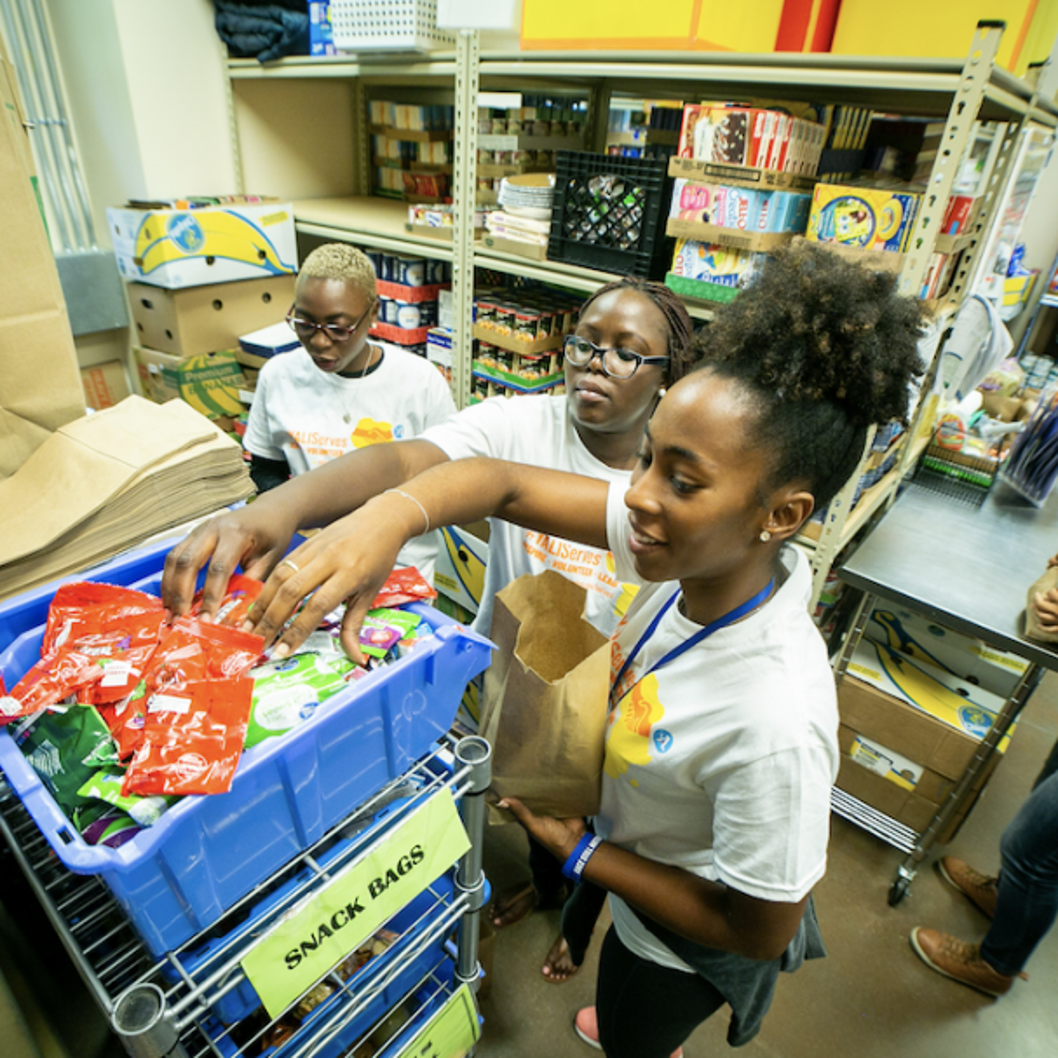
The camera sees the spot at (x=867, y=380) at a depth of 32.6 inches.
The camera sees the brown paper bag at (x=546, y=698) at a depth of 34.6 inches.
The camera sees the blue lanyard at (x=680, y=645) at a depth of 36.4 inches.
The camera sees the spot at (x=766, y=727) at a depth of 32.4 inches.
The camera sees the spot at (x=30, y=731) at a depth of 27.7 inches.
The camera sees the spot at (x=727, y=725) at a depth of 33.5 inches.
